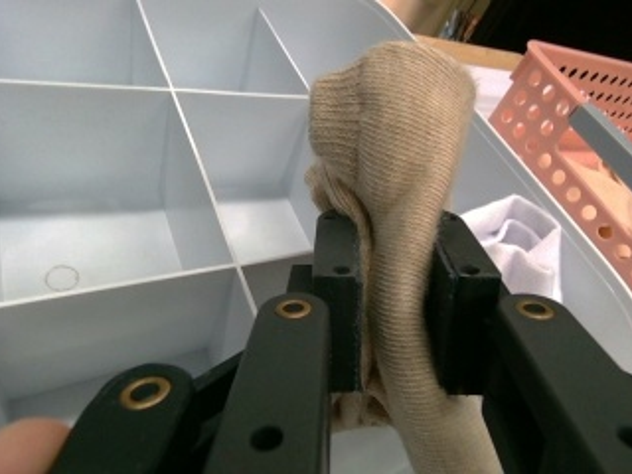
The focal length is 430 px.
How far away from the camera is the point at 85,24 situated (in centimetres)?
20.2

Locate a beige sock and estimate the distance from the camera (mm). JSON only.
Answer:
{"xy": [390, 198], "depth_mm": 87}

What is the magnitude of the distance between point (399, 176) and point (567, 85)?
227mm

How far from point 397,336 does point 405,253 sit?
17mm

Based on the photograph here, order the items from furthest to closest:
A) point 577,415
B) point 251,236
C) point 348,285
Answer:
point 251,236
point 348,285
point 577,415

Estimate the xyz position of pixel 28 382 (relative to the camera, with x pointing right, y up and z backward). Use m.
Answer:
(-0.083, -0.042, -0.129)

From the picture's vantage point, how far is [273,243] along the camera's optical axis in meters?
0.204

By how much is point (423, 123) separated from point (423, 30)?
1.944 m

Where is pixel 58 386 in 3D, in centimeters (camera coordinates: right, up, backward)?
(-8.0, -4.7, -13.8)

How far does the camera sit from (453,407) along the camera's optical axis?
0.083 m

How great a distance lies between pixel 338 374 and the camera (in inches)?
3.11

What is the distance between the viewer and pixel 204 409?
0.222 feet

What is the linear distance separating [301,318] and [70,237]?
141 millimetres

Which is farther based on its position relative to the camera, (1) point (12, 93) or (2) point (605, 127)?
(2) point (605, 127)

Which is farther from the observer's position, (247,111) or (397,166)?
(247,111)

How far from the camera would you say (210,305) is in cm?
13.5

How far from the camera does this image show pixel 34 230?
17.1 cm

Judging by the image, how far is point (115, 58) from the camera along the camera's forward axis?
0.217m
